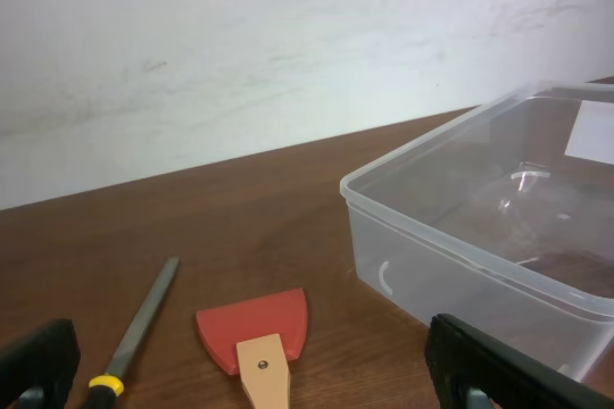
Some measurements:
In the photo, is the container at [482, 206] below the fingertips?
No.
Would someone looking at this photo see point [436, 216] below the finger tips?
No.
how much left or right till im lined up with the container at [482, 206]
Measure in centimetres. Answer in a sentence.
The lateral move that lines the hand up with the container at [482, 206] is 24.7 centimetres to the right.
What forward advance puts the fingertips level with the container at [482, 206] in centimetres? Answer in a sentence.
The approach-axis offset between the TCP and the container at [482, 206] is 28.6 centimetres.
